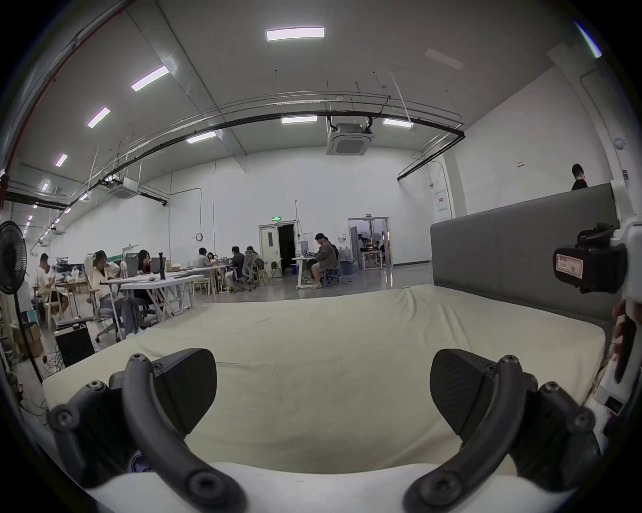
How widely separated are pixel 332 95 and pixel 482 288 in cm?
571.1

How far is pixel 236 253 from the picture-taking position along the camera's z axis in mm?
4519

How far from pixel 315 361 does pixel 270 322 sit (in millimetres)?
471

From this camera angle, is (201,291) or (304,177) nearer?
(201,291)

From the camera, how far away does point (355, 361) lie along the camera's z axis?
1.724ft

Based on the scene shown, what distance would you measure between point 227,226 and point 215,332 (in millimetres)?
7220

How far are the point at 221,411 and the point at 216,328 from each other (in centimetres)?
62.4

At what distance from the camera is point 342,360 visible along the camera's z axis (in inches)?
21.17

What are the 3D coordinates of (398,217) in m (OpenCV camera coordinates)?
(3.263, -1.684, 7.504)

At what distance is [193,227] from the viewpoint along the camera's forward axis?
6.853 m

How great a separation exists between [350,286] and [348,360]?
3.953m

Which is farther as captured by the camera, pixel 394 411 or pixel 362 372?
pixel 362 372

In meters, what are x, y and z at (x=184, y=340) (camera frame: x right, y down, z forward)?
(-0.614, 0.377, 0.660)

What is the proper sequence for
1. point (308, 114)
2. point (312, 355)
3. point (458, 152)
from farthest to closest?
point (458, 152) → point (308, 114) → point (312, 355)

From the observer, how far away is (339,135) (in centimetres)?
358.8

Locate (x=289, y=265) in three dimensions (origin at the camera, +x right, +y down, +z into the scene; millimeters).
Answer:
(-1313, 322, 7676)

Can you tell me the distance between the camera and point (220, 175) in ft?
22.771

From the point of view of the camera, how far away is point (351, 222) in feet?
24.683

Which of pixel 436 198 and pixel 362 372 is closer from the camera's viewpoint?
pixel 362 372

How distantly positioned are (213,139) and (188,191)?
8.963 feet

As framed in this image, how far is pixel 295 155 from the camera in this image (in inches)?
282.00

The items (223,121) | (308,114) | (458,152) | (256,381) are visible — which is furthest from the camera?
(458,152)

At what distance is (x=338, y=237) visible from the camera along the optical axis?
7.371m
